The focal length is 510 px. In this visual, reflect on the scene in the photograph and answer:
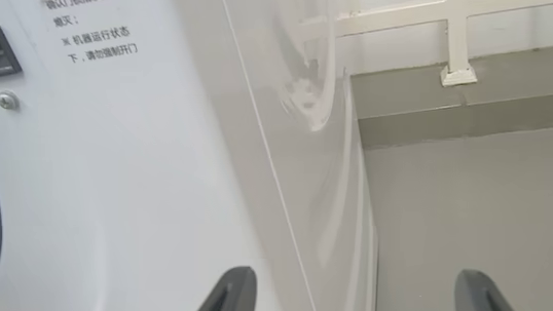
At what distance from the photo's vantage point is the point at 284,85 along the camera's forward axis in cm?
30.2

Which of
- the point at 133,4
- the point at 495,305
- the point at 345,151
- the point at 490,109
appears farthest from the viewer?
the point at 490,109

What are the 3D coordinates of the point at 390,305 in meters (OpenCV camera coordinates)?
(0.146, 0.195, 0.627)

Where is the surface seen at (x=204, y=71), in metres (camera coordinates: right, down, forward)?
(-0.027, -0.031, 0.201)

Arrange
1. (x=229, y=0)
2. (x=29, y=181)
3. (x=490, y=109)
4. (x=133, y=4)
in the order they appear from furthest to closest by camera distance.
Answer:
(x=490, y=109) > (x=29, y=181) > (x=229, y=0) > (x=133, y=4)

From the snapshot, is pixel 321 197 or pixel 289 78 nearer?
pixel 289 78

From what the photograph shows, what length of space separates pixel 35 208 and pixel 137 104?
106 millimetres

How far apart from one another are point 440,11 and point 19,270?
2.607 feet

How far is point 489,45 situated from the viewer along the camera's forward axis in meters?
1.034

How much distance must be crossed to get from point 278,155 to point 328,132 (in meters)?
0.160

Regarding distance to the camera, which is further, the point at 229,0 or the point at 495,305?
the point at 229,0

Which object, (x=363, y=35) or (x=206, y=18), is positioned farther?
(x=363, y=35)

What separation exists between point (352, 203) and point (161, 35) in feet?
1.184

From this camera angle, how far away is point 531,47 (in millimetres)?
1026

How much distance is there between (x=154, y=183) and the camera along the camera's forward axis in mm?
225

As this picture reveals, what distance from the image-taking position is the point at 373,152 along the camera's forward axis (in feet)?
3.197

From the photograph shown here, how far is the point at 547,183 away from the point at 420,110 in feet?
0.857

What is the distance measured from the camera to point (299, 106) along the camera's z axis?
0.332 metres

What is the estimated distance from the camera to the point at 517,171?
0.814m

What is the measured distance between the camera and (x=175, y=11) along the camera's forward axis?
0.612 ft

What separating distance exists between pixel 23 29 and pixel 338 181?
30.2 cm

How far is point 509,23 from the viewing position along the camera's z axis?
1005 mm

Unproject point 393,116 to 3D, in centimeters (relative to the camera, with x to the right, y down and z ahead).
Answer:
(21.9, -7.1, 93.7)
